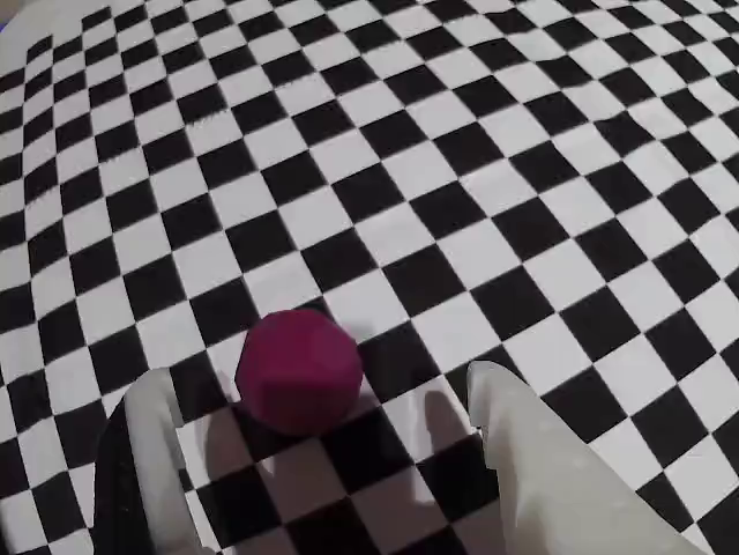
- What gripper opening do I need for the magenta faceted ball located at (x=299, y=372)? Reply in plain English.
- Roughly 3.2cm.
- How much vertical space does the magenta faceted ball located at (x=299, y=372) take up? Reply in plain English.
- It stands 2.9cm high.
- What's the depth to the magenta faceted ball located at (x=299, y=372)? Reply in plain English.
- Depth: 15.4cm.
